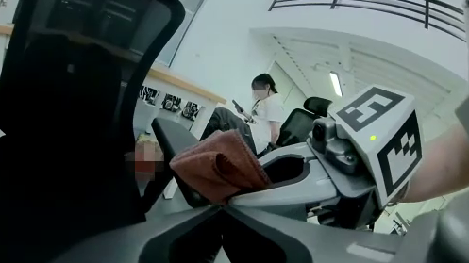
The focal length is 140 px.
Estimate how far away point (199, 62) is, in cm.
268.6
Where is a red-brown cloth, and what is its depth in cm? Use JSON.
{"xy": [220, 167], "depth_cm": 13.6}
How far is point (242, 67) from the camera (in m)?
3.185
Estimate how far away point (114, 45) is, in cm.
30.4
